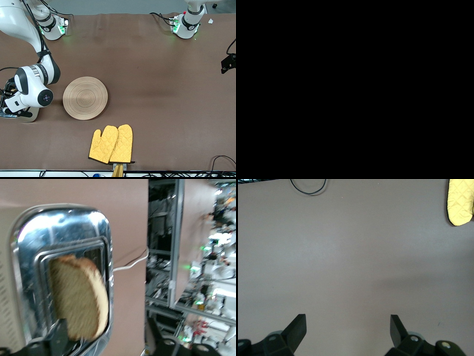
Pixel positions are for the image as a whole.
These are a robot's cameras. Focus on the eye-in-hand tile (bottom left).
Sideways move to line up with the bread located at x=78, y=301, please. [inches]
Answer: Probably 1.4 in left.
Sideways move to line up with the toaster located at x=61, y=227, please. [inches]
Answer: Probably 2.0 in left.
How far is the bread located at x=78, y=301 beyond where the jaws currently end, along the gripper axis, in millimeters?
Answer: 30 mm more.
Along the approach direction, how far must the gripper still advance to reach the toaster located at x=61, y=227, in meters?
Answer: 0.028 m.
